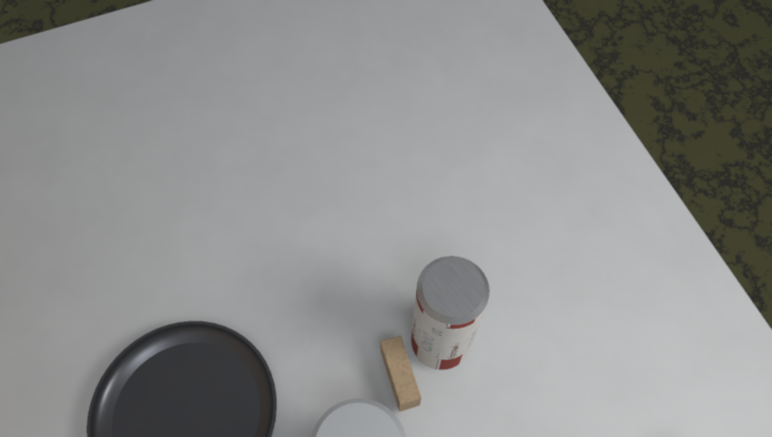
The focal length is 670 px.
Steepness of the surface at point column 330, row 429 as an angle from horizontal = 0°
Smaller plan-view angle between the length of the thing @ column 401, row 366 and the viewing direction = 17°
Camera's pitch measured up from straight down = 27°
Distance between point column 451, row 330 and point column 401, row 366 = 9.2 centimeters
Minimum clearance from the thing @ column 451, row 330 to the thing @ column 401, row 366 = 0.9 centimeters
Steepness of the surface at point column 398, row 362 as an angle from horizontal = 0°
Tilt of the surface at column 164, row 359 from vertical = 90°
